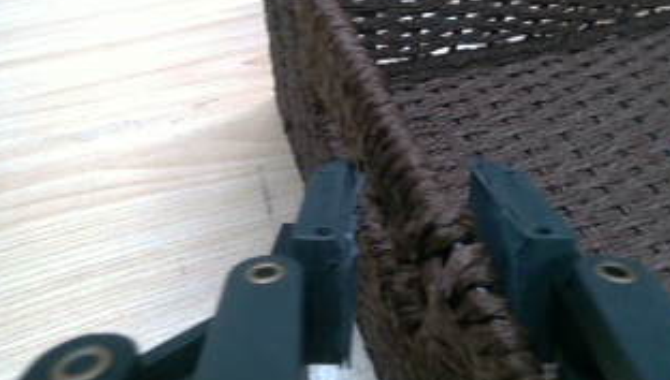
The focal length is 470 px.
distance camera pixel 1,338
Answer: 19.7 centimeters.
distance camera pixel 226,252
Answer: 21.5 centimeters.
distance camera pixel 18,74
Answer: 28.4 centimeters.
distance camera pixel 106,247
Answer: 21.8 centimeters.
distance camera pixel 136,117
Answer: 26.3 centimeters.
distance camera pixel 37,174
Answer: 24.2 centimeters.
